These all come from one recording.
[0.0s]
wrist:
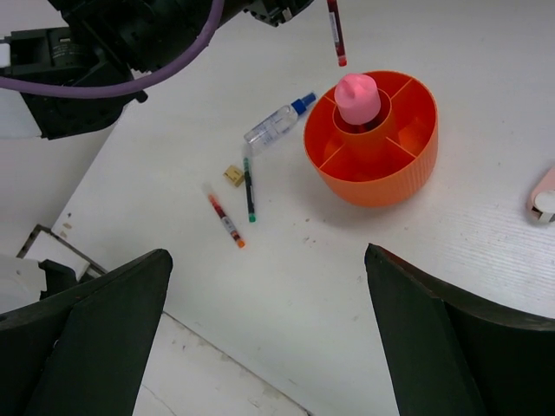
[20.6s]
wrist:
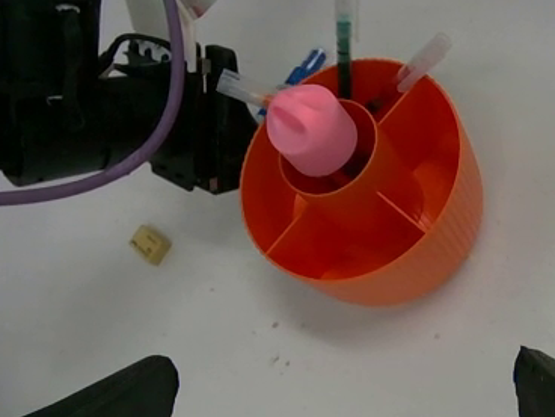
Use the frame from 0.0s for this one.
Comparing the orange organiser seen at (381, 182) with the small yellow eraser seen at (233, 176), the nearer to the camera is the orange organiser.
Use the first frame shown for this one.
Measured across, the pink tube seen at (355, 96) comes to 4.1 cm.
